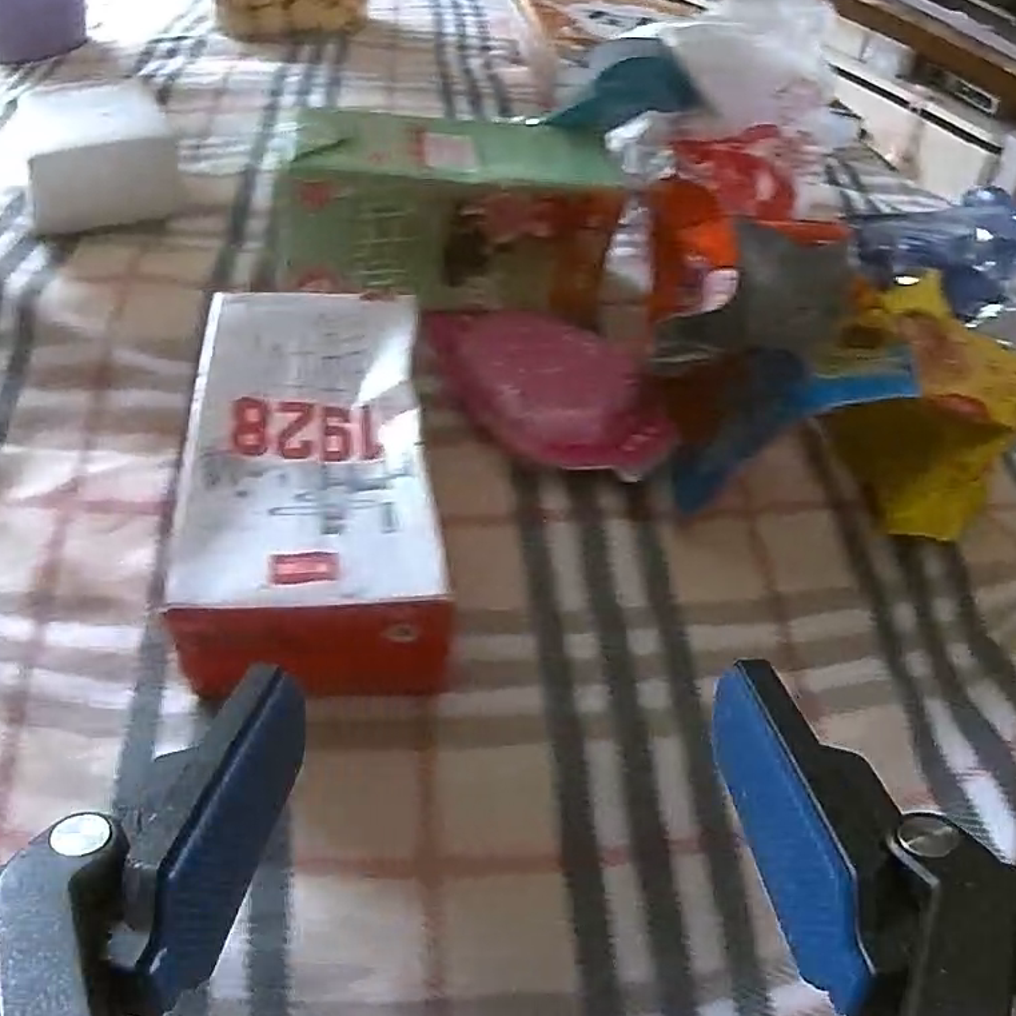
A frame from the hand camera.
Query: Estimate the camera's range to the pink wrapper at pixel [542, 390]. Use inches. Answer in JSON.
Result: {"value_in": 7.7}
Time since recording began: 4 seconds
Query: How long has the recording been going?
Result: 4 seconds
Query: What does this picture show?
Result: A gripper with blue-padded fingers reaches over a plaid cloth scattered with boxes and colourful packaging.
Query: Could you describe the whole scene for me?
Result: Two black gripper fingers with blue pads are in the foreground, above a beige plaid cloth. A white and red box marked 1928 lies on the left, with a green carton behind it and a pink item beside it. Crumpled wrappers and plastic in yellow, orange, blue and other colours are gathered on the right.
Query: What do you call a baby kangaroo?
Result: A baby kangaroo is called a joey.
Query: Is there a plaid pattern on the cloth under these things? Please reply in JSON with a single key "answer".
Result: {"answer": "yes"}
Query: How wide is the pink wrapper at pixel [542, 390] where the fingers would close on it in inches? Answer in JSON.
Result: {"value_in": 2.2}
